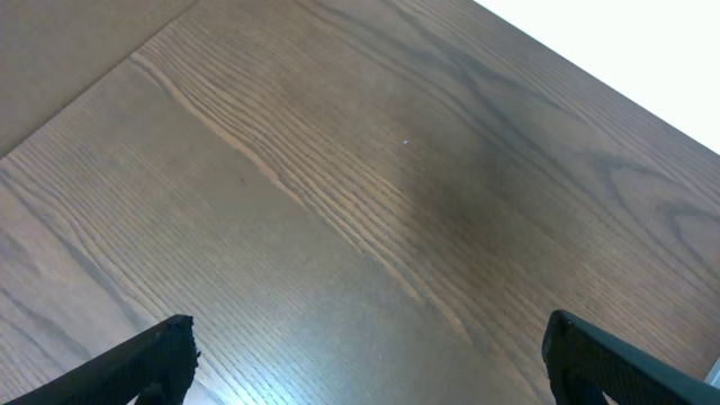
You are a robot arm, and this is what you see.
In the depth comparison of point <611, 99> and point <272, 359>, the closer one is point <272, 359>.
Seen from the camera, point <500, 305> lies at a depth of 36cm.
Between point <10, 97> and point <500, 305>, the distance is 60cm.
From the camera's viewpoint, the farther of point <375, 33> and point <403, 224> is point <375, 33>.
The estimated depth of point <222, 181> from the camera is 40cm.
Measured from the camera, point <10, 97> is 42cm away.
